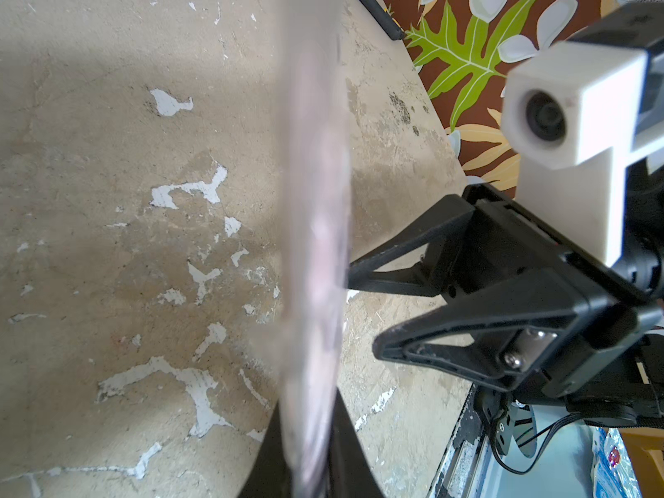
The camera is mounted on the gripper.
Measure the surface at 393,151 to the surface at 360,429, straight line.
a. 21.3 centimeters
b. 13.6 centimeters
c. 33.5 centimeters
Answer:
c.
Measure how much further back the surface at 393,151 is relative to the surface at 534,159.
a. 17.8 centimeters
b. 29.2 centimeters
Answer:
b.
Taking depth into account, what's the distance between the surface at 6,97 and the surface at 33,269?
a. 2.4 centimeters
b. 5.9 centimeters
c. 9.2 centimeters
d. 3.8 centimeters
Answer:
c.
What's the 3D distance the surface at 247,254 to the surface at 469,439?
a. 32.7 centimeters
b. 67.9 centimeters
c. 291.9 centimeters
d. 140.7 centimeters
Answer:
a.
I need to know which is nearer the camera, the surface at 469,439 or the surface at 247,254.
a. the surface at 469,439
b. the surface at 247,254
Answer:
b.
